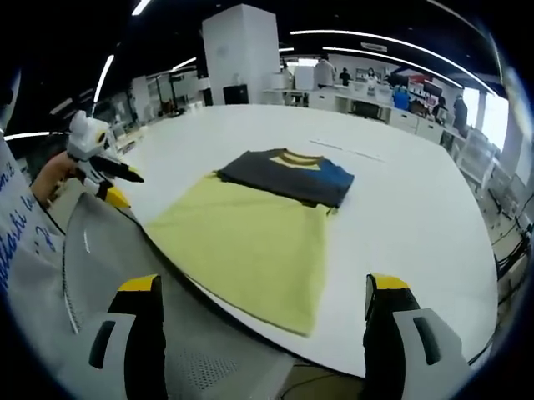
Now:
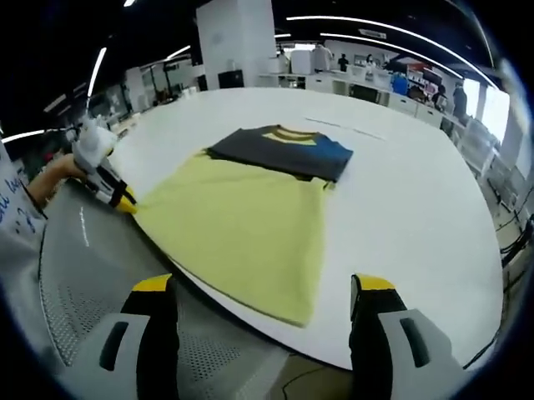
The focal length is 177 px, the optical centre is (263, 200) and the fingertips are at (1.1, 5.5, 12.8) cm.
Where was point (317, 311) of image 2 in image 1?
[320, 324]
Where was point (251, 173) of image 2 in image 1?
[259, 198]
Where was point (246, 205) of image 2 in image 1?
[256, 229]
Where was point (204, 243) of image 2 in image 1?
[218, 262]
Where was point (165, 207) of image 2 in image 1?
[179, 227]
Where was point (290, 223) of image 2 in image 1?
[296, 247]
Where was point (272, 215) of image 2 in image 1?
[280, 239]
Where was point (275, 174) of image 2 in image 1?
[282, 199]
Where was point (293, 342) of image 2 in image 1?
[298, 349]
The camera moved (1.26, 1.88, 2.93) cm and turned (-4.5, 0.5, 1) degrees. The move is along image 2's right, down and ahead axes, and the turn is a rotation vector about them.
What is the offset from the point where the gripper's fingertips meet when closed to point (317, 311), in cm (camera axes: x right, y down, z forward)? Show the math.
Match in image 1: (320, 324)
Lens distortion: too large to triangulate
Depth by eye ~ 16.0 cm
Right of the camera ~ 5.9 cm
Down from the camera ~ 12.2 cm
From the fingertips = (right, down, depth) - fingertips = (5.9, 12.2, 16.0) - (1.1, 5.5, 12.8) = (4.8, 6.7, 3.2) cm
Is that point where the fingertips would close? no
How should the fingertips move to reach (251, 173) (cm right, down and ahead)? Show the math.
Match in image 1: (259, 198)
Lens distortion: small
Corrected for the turn = (259, 198) rotated by (4.5, -0.5, -1) degrees = (257, 184)
Parallax in y = 184 - 173 = 11 px
Pixels from centre = 184 - 200 = -16 px
Depth = (focal length * move down - pixels from centre * move ahead) / parallax = (177 * 1.88 - (-16) * 2.93) / 11 = (332.76 - (-46.88)) / 11 = 379.64 / 11 = 34.5 cm
Right of the camera = (x - centre x) * depth / focal length = (251 - 263) * 34.5 / 177 = -2.3 cm
Down from the camera = (y - centre y) * depth / focal length = (173 - 200) * 34.5 / 177 = -5.3 cm
From the fingertips = (right, down, depth) - fingertips = (-2.3, -5.3, 34.5) - (1.1, 5.5, 12.8) = (-3.4, -10.8, 21.7) cm
Is that point where the fingertips would close? no
